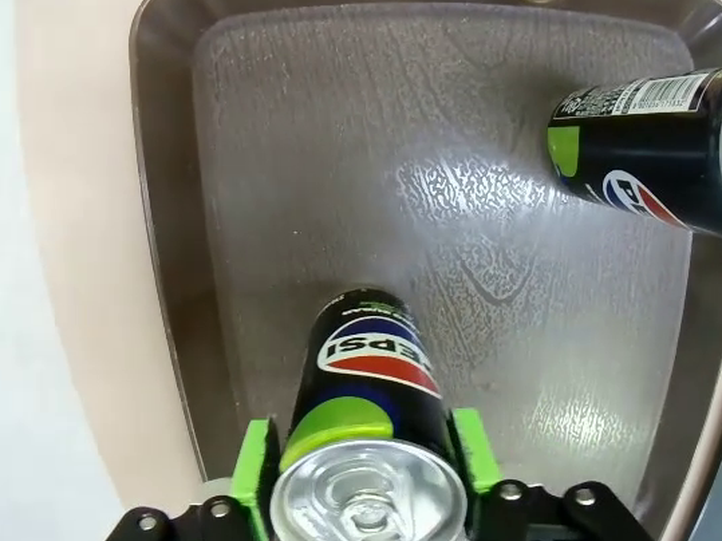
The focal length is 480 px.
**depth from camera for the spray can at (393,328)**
I can't see the spray can here.

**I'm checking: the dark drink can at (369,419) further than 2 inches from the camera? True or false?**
true

